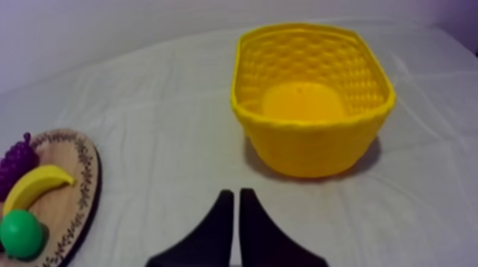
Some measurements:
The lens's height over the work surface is 27 centimeters.
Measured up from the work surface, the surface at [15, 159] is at 4 centimeters.
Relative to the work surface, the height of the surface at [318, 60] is 4 centimeters.
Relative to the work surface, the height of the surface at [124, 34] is 4 centimeters.
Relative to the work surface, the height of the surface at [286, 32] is 9 centimeters.
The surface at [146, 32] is 3 centimeters above the work surface.
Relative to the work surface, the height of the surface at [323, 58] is 5 centimeters.
